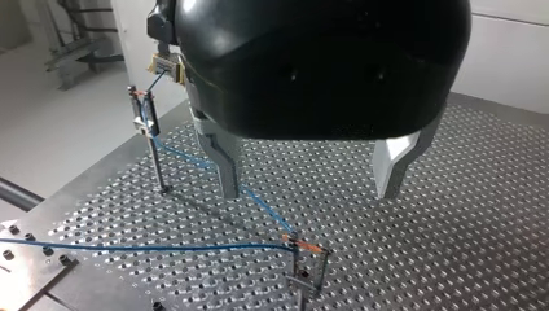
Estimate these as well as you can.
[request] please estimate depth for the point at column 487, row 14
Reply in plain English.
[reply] Maybe 1051 mm.
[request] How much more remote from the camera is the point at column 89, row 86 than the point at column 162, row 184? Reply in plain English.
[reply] Close to 1599 mm.
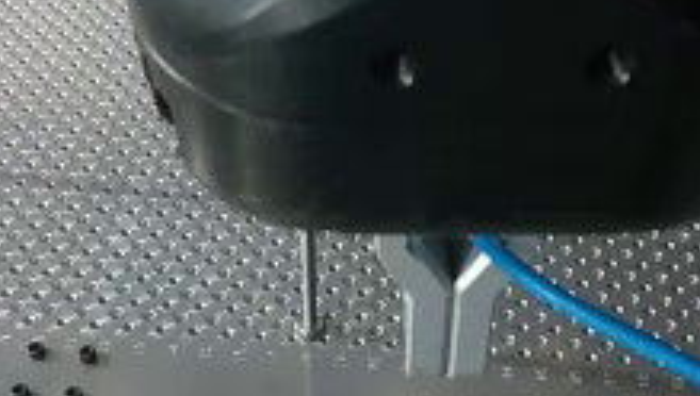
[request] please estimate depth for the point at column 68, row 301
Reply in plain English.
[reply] Maybe 603 mm.
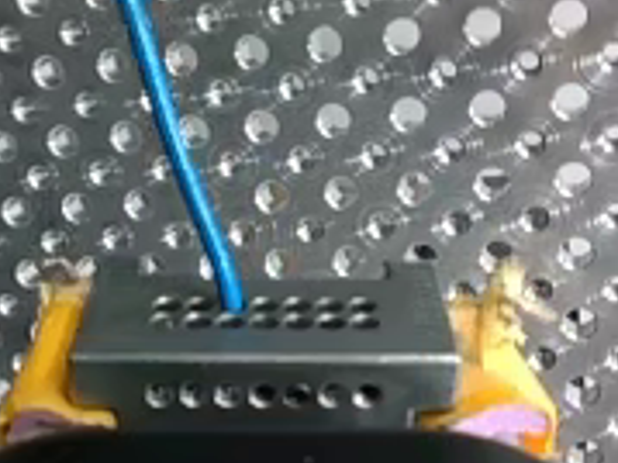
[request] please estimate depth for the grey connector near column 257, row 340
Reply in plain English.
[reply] Maybe 113 mm.
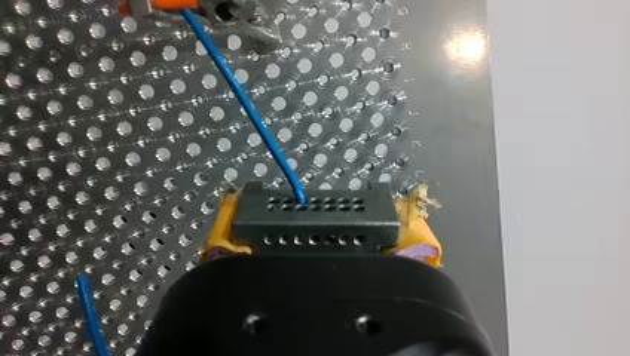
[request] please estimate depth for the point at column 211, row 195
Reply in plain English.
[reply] Maybe 309 mm.
